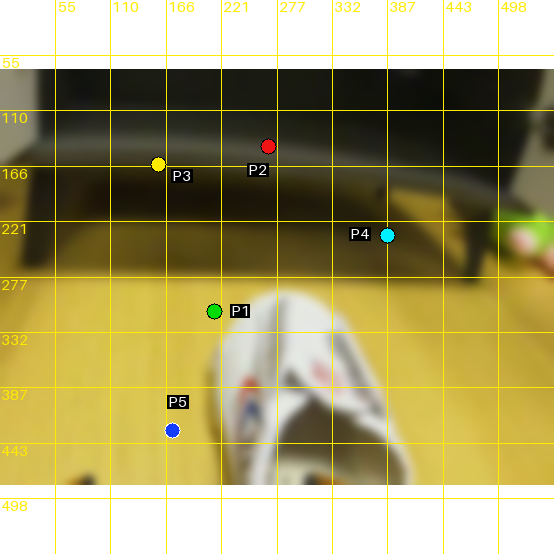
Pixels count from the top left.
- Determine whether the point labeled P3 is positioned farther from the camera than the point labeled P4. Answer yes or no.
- No.
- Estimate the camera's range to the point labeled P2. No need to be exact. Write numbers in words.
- Thirty-two centimetres.
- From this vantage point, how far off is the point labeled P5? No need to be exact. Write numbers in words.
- Twenty-two centimetres.
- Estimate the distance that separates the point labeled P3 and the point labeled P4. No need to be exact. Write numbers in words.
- Thirty-three centimetres.
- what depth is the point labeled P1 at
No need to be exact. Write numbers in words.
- Thirty-two centimetres.
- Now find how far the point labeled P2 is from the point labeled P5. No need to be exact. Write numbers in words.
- Twenty-five centimetres.
